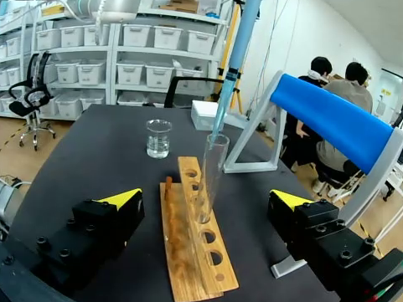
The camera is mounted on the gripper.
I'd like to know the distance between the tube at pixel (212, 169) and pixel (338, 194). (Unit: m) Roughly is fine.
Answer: 1.96 m
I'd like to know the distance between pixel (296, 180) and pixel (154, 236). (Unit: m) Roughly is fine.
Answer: 0.40 m
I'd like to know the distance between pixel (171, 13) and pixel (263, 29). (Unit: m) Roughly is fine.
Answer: 1.45 m
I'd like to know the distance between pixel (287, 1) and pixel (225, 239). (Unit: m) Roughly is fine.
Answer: 3.12 m
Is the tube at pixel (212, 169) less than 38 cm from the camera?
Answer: Yes.
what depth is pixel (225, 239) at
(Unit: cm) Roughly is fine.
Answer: The camera is 29 cm from pixel (225, 239).
